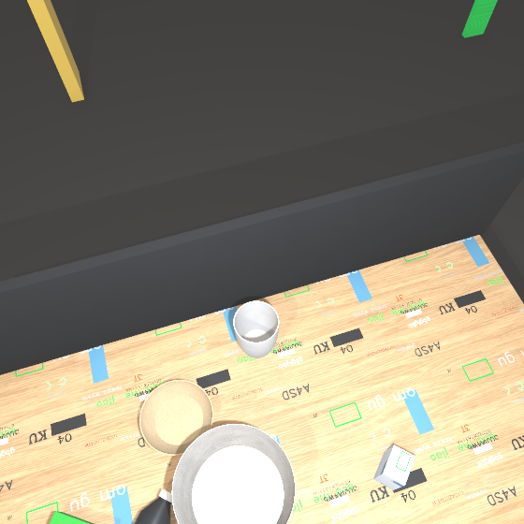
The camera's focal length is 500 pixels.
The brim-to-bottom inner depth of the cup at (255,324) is 11.9 cm.
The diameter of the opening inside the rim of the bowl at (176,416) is 13.8 cm.
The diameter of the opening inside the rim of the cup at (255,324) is 8.5 cm.
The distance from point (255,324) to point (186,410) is 22.5 cm.
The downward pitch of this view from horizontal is 61°.
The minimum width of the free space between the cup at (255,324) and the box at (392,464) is 28.6 cm.
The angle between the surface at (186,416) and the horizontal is 0°.
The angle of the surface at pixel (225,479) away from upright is 90°.
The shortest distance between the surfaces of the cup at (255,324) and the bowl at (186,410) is 11.0 cm.
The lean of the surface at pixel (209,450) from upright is 9°.
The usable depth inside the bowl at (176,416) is 3.0 cm.
